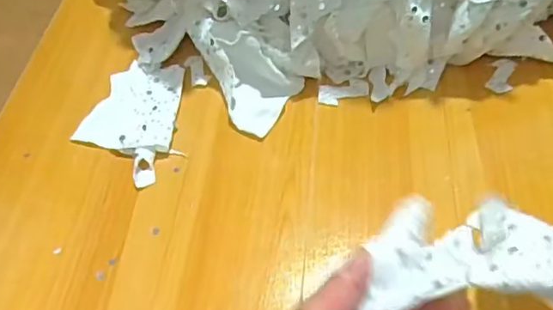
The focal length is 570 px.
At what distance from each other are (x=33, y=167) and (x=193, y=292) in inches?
7.47

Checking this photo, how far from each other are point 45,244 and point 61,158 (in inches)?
3.30

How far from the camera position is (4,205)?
1.521 feet

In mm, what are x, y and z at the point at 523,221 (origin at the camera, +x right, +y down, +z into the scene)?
(151, 41, 349)

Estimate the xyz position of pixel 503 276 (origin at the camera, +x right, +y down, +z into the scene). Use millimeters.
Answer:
(123, 66, 308)

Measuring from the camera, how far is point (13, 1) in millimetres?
1453

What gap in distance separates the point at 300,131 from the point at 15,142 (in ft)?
0.823

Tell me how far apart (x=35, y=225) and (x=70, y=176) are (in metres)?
0.050

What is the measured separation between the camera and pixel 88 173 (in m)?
0.477

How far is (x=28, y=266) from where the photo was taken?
0.427 metres

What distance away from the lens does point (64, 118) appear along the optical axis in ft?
1.694

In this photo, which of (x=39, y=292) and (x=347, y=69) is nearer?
(x=39, y=292)

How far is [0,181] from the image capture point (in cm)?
47.7

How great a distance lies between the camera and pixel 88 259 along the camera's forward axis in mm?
429

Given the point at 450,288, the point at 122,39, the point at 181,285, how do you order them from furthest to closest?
1. the point at 122,39
2. the point at 181,285
3. the point at 450,288

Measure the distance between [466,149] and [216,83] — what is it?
0.227 metres

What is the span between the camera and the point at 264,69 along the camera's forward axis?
50.1 cm

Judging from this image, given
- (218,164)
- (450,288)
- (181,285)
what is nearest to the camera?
(450,288)

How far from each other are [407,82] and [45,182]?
1.053 ft

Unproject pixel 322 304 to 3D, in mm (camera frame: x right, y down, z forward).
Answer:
(25, 80, 305)

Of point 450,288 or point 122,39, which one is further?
point 122,39

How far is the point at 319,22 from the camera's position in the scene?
47.9cm

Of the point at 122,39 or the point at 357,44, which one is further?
the point at 122,39
